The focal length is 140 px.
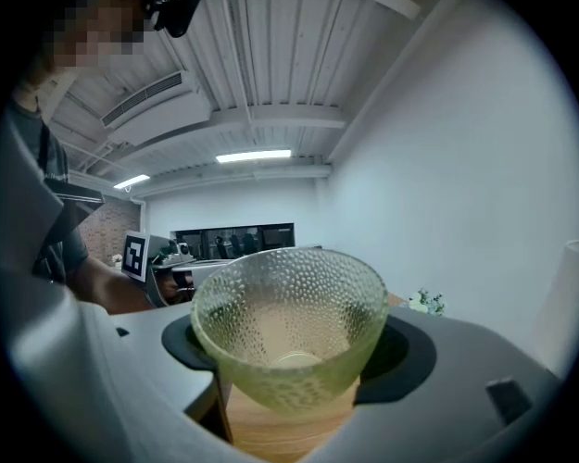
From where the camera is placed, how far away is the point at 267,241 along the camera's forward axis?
3638mm

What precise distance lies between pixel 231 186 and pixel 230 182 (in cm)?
10.3

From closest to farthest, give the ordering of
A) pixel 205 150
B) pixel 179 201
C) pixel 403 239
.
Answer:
pixel 403 239 → pixel 205 150 → pixel 179 201

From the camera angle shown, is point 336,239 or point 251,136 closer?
point 251,136

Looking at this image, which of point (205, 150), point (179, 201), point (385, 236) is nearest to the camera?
point (385, 236)

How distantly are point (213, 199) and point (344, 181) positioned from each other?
3065 mm

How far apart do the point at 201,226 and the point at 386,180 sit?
3.902 meters

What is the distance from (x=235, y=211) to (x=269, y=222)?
2.889ft

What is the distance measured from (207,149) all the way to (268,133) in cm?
130.4

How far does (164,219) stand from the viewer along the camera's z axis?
10.464ft

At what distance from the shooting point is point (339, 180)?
2386mm

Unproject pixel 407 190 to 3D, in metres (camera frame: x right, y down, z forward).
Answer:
(1.044, -0.363, 0.994)

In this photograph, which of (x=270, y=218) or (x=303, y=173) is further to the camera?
(x=270, y=218)

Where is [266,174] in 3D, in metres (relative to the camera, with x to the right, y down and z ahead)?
(-0.468, -1.147, 2.678)

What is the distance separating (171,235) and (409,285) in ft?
16.456

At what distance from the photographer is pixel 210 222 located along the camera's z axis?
3.300 meters

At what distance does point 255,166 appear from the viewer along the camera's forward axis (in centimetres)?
270.5

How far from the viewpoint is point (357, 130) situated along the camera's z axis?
1530mm

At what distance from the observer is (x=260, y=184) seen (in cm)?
334.0

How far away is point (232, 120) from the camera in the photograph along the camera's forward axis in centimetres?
146.7

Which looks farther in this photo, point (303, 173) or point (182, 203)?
point (182, 203)

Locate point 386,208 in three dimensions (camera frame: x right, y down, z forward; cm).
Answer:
(104.6, -24.1, 131.5)

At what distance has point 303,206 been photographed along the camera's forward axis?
11.138ft
